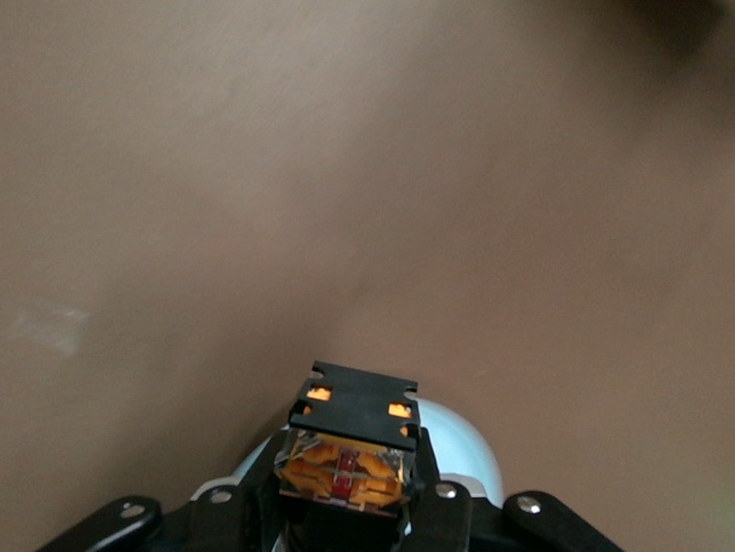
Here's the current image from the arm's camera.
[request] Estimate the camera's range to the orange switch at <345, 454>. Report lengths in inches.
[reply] Approx. 4.7 inches
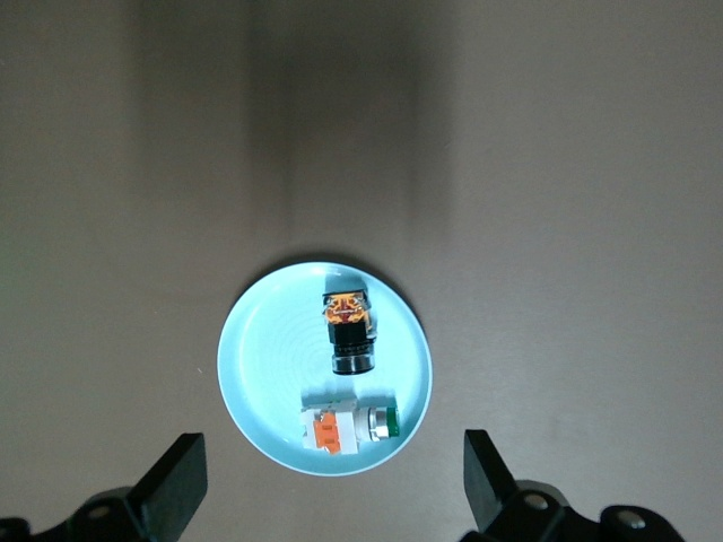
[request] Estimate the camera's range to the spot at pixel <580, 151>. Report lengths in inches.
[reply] Approx. 13.1 inches
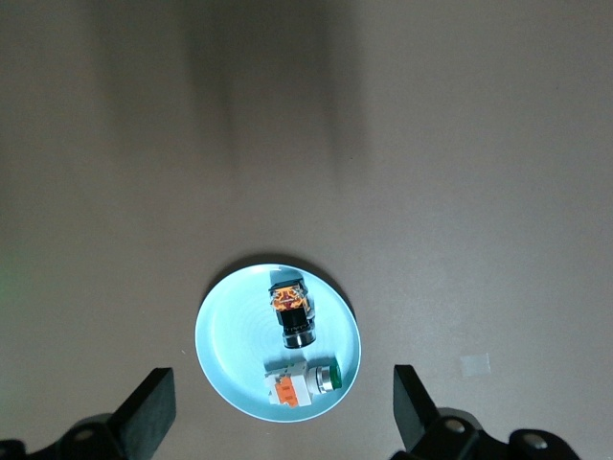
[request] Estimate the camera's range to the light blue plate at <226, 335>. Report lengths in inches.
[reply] Approx. 16.6 inches
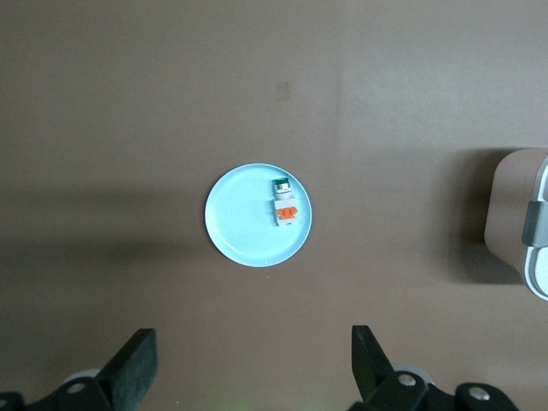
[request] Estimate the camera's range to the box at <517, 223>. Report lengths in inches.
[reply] Approx. 19.4 inches
